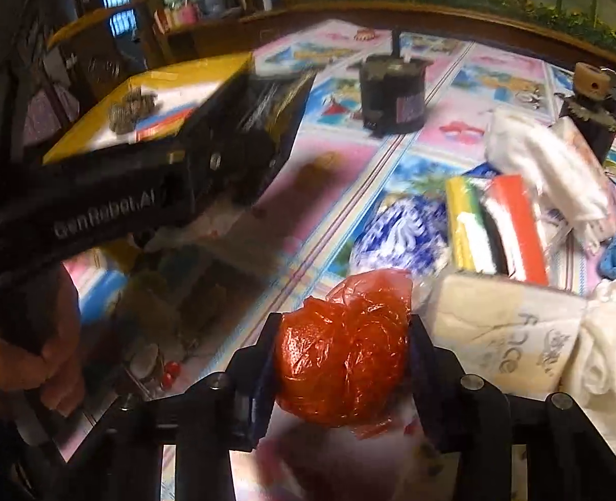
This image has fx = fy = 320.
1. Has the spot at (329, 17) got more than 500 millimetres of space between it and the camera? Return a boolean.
true
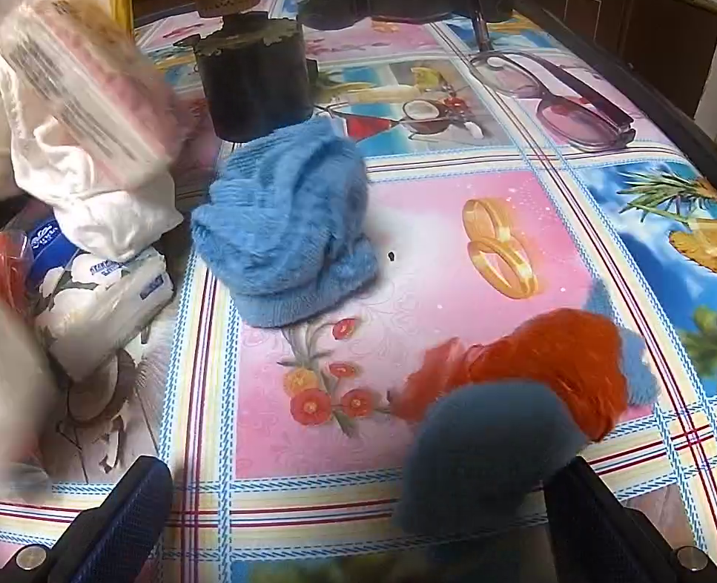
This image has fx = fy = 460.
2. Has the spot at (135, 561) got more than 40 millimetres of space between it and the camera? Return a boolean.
true
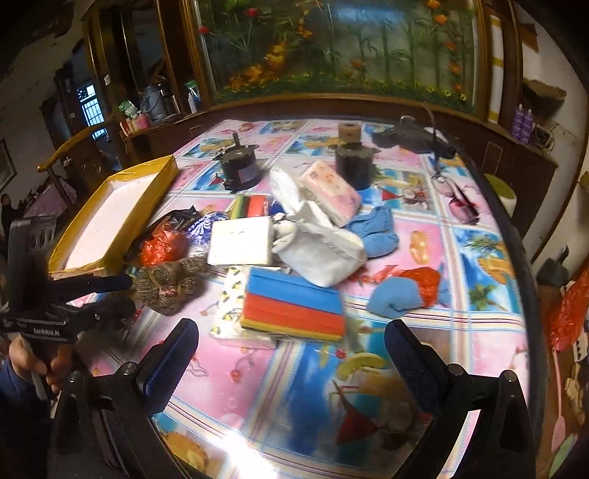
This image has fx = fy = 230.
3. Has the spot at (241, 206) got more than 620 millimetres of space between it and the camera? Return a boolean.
false
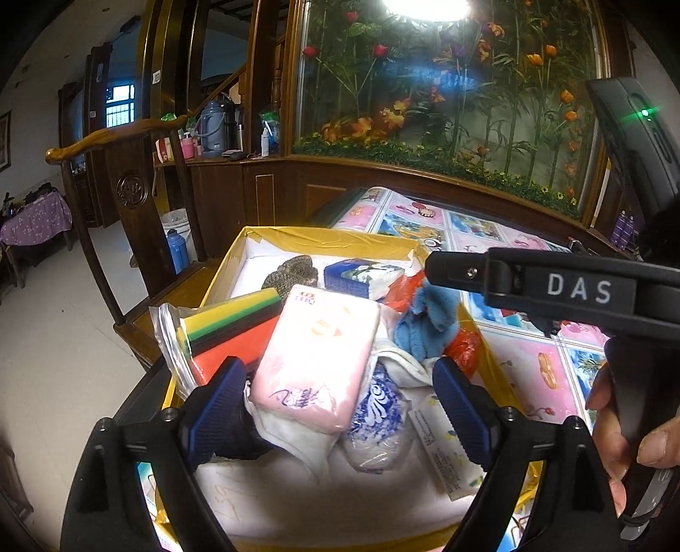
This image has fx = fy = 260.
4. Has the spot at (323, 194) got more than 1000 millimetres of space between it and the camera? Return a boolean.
true
